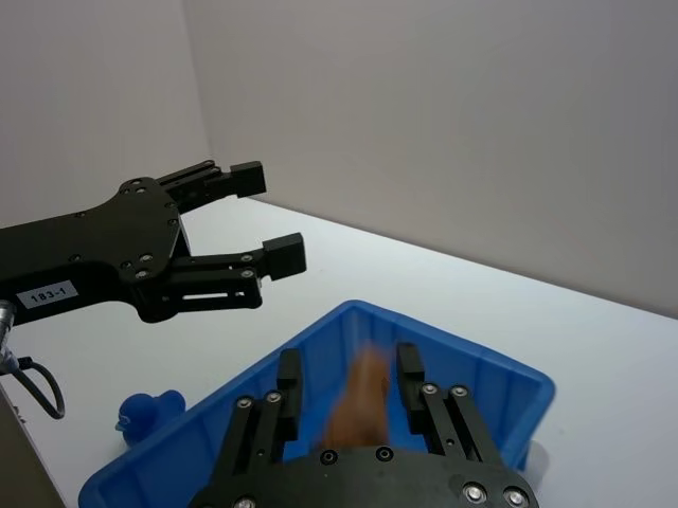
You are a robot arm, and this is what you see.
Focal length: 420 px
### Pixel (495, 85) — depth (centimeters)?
47.3 centimetres

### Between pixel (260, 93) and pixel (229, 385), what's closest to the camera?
pixel (229, 385)

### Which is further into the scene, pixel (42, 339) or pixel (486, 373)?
pixel (42, 339)

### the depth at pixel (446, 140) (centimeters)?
53.6 centimetres

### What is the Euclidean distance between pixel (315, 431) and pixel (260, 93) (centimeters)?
57.3 centimetres

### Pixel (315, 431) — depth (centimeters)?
33.8 centimetres

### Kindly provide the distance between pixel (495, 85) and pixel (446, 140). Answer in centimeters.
8.8 centimetres

